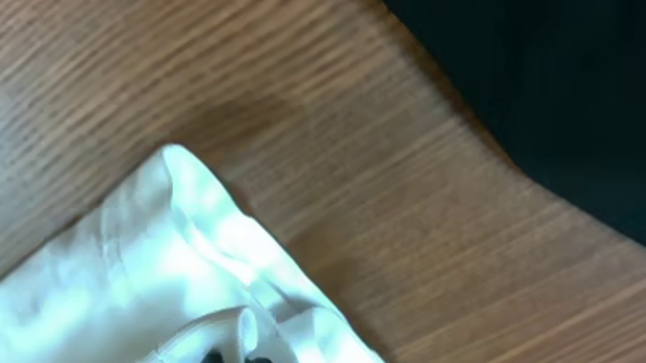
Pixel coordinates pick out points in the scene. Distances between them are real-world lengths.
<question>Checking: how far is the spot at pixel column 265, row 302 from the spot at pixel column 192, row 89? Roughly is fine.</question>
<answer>I get 0.07 metres.</answer>
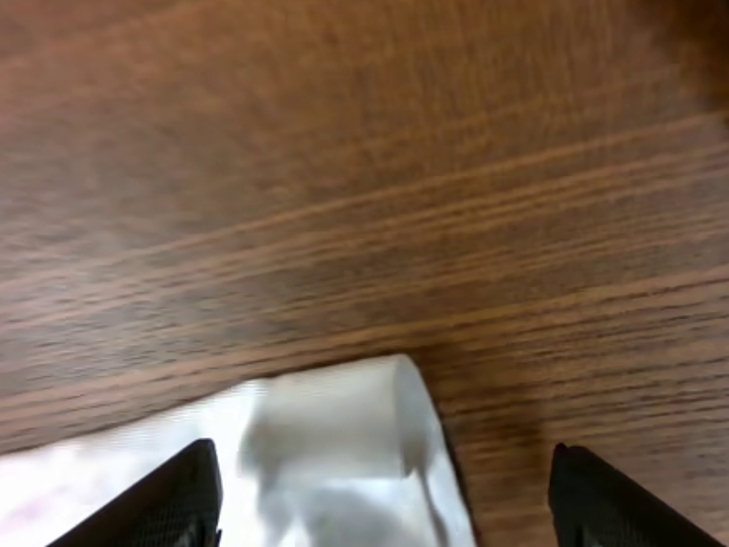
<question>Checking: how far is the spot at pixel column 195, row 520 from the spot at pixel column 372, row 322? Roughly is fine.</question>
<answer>I get 0.04 metres.</answer>
